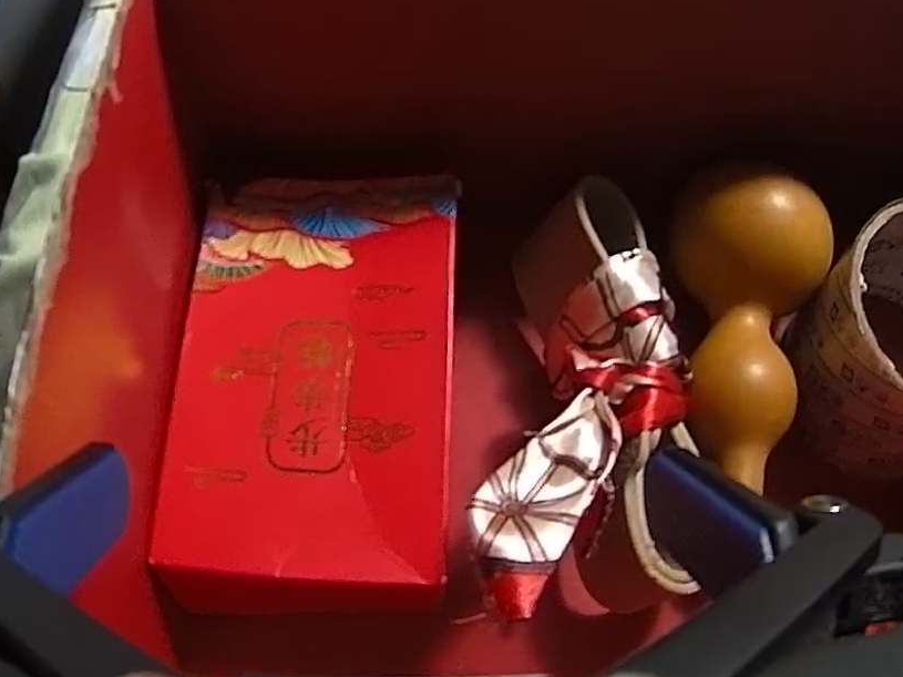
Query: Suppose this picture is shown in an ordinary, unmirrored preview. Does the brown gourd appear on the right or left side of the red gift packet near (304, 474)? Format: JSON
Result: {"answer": "right"}
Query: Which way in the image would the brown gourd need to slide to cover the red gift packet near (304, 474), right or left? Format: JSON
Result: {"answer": "left"}
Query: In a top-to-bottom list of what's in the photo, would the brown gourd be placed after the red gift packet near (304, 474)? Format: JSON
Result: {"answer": "no"}
